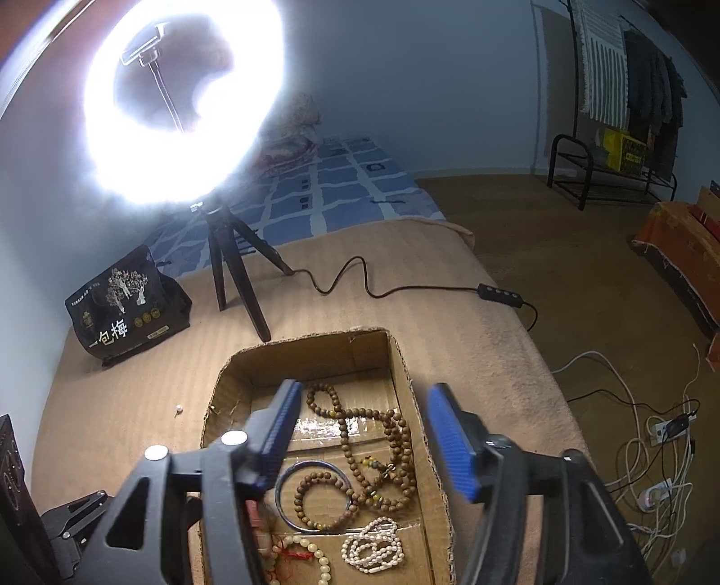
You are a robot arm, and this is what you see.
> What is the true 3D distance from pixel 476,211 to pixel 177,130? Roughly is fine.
They're about 128 centimeters apart.
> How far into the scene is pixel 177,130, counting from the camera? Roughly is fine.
I'd estimate 20 centimeters.
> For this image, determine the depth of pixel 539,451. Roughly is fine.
About 20 centimeters.
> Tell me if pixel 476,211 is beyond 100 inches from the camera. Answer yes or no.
No
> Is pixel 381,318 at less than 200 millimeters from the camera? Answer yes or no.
No
